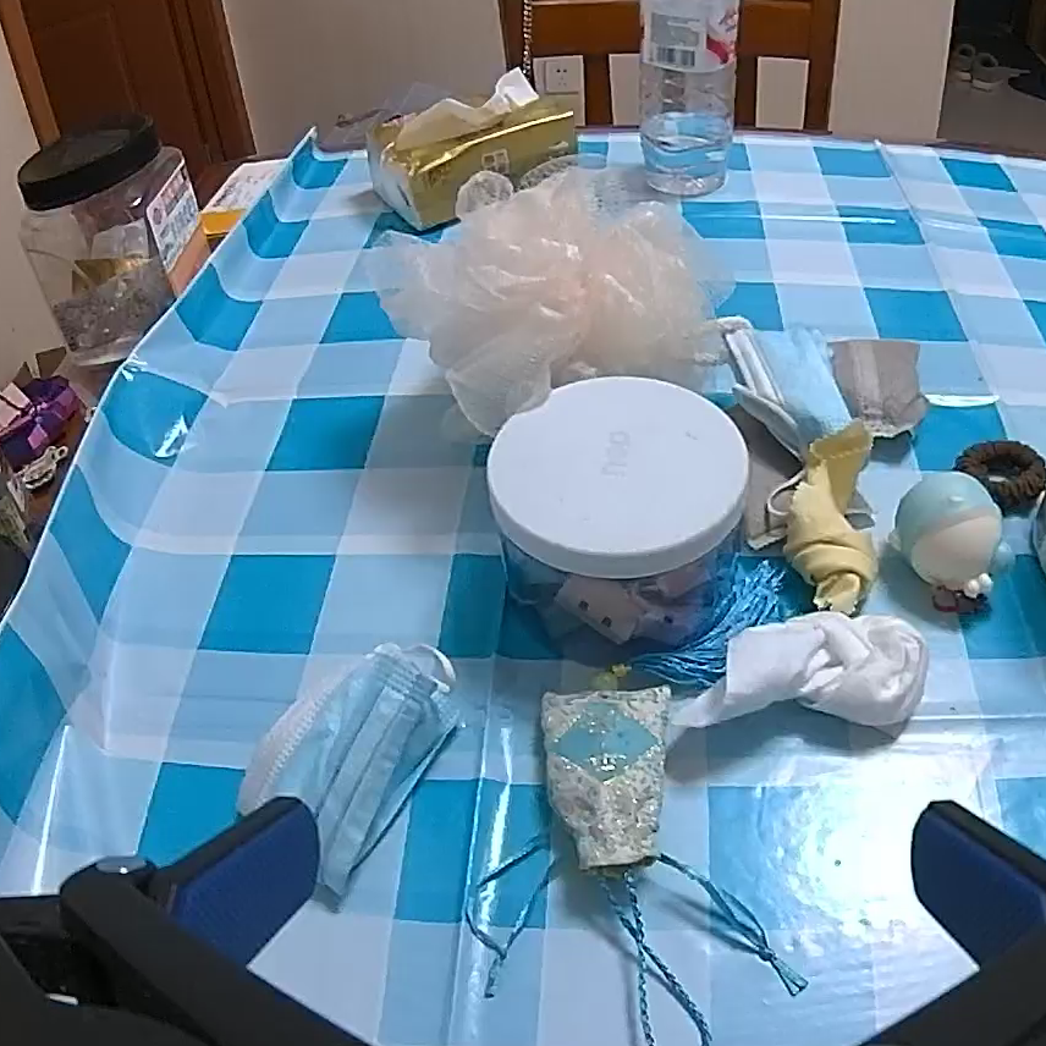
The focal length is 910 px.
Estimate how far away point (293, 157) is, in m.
0.643
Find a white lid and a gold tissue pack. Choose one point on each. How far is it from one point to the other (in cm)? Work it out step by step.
White lid: at (623, 479), depth ≈ 33.3 cm
Gold tissue pack: at (419, 159), depth ≈ 57.4 cm
Offset in the image plane ≈ 29.5 cm
Depth offset = 57.4 − 33.3 = 24.1 cm
Straight-line distance = √(offset in the image plane² + depth offset²) = √(29.5² + 24.1²) = 38.1 cm
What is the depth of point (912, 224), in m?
0.593
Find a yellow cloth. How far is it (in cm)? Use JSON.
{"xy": [826, 550], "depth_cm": 36.7}
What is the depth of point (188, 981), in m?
0.070
